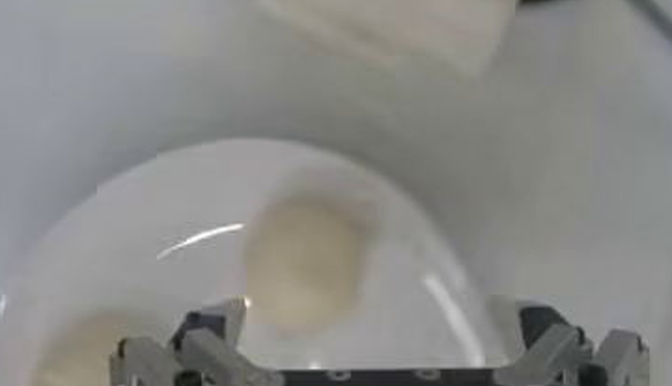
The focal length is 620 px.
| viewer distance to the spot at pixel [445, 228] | 0.435 m. |
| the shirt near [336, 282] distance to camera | Can't see any shirt. |
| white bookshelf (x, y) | No white bookshelf in view. |
